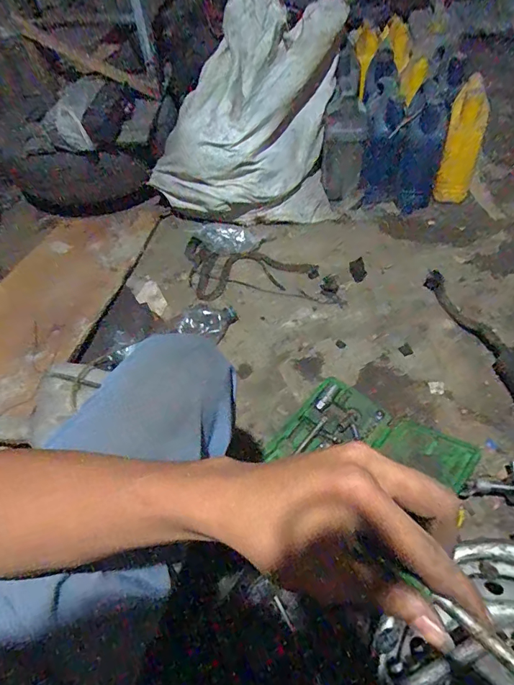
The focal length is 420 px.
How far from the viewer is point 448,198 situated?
1179 mm

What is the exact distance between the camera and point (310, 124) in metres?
1.11

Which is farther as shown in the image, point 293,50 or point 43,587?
point 293,50

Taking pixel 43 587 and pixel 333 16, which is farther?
pixel 333 16

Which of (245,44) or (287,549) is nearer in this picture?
(287,549)

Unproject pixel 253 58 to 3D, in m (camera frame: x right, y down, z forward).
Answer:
(-0.008, -0.707, 1.038)

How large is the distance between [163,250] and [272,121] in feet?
1.40

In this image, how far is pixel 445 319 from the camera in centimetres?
95.1

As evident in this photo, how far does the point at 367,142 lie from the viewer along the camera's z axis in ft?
3.86

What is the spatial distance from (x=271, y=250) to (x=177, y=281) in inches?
10.41

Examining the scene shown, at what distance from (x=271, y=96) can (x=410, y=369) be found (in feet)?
2.44

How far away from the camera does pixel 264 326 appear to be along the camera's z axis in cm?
99.7

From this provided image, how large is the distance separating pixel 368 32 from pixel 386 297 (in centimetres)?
82.2

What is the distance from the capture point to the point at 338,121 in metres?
1.15

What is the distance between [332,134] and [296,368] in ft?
2.27

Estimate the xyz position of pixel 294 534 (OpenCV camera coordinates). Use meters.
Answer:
(0.020, 0.100, 0.216)

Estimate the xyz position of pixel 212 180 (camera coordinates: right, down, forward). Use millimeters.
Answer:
(-114, -418, 1073)

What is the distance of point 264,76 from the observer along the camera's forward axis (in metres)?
1.05

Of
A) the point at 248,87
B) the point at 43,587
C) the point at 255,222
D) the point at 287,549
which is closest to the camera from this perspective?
the point at 287,549

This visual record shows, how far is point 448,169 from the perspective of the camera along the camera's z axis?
3.771 ft

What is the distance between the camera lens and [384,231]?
114.7 cm

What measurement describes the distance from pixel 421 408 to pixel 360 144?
0.78 meters

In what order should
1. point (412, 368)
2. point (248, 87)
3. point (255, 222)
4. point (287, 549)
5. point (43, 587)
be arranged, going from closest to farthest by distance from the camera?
point (287, 549) → point (43, 587) → point (412, 368) → point (248, 87) → point (255, 222)
